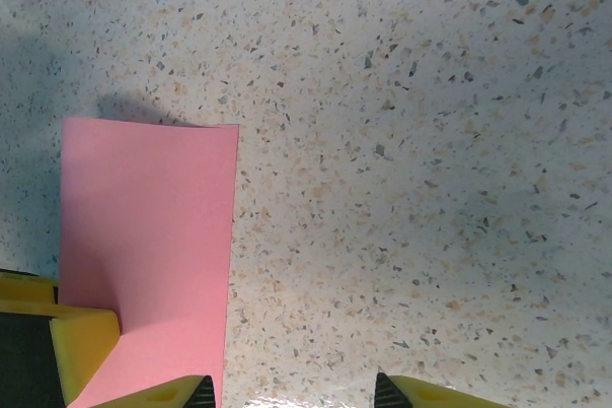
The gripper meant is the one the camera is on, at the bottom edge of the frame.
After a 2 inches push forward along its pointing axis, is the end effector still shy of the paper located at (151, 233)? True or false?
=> True.
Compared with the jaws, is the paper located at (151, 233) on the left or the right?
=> Left.
